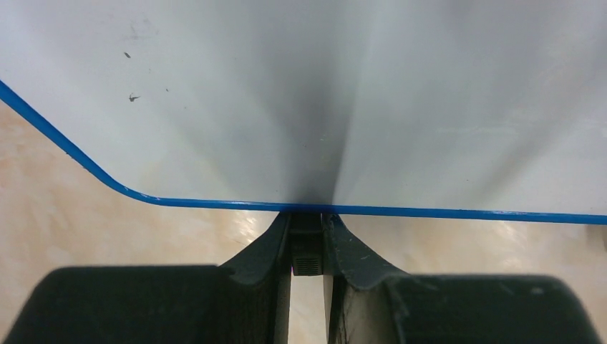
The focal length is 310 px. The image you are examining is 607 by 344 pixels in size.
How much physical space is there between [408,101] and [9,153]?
221mm

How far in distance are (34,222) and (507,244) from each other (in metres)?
0.26

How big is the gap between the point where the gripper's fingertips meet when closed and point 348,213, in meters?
0.02

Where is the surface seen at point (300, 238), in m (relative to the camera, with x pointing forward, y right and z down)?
(0.124, -0.003, 0.027)

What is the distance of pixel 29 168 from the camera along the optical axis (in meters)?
0.18

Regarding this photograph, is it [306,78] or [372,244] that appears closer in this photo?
[306,78]

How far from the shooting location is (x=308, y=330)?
0.17 metres

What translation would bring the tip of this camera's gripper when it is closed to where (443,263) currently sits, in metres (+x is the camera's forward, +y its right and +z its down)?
(0.001, 0.066, 0.025)

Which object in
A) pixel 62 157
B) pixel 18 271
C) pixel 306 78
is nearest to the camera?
pixel 306 78

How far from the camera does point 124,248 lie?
178 millimetres

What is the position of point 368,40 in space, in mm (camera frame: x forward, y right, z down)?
(88, 17, -38)

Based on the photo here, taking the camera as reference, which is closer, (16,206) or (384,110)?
(384,110)

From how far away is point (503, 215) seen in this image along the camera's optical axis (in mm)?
139

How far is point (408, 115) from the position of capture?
10.5 cm

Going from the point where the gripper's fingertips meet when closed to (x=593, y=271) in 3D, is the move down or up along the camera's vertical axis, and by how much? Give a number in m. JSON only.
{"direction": "down", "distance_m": 0.026}

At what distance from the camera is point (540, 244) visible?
0.14 metres

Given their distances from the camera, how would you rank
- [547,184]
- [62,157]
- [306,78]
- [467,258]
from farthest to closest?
1. [62,157]
2. [467,258]
3. [547,184]
4. [306,78]

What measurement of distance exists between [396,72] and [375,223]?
0.08 m

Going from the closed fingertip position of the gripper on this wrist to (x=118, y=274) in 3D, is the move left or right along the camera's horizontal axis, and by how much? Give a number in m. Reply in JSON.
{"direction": "left", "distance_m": 0.021}

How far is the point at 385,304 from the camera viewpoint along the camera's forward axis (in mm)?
37

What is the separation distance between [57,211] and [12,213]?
3.2cm

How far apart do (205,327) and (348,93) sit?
0.275 ft

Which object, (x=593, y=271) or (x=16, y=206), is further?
(x=16, y=206)

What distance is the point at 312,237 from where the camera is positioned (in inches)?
4.91

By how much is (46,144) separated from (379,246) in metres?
0.19

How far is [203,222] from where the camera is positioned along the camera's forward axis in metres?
0.17

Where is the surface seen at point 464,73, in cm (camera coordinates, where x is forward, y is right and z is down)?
(9.3, 4.7, -3.0)
